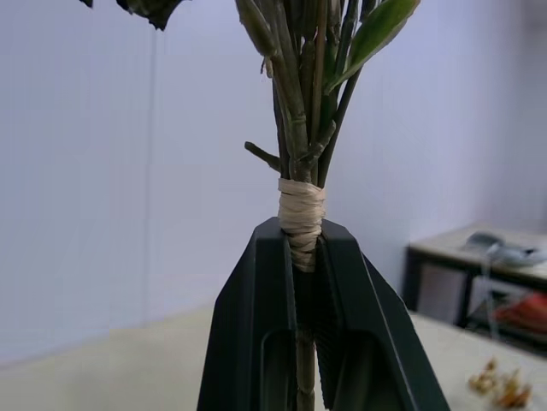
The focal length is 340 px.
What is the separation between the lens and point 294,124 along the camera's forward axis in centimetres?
7.7

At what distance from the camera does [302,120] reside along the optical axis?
3.06 inches

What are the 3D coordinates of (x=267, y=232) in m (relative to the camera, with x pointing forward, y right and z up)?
(0.076, -0.001, -0.006)

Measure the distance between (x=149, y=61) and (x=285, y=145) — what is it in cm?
52.4

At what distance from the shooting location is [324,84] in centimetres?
7.8

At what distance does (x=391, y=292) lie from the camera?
65 mm

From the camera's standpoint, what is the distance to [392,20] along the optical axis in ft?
0.246

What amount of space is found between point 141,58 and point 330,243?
1.770ft

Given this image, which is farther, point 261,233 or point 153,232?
point 153,232

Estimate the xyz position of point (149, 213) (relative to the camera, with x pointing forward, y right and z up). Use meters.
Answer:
(0.572, -0.211, -0.013)

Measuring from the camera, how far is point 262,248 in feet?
0.230

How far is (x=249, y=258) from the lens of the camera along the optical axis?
6.9cm

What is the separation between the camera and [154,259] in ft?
1.952

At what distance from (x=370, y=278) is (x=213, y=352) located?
0.033 m

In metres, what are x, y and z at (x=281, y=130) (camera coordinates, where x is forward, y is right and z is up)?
(0.082, 0.002, 0.018)

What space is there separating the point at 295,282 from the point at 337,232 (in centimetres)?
1.5

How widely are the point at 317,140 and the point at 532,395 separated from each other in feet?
2.038

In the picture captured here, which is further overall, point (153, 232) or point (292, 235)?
point (153, 232)

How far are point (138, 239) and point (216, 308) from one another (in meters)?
0.552

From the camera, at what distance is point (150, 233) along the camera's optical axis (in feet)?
1.906
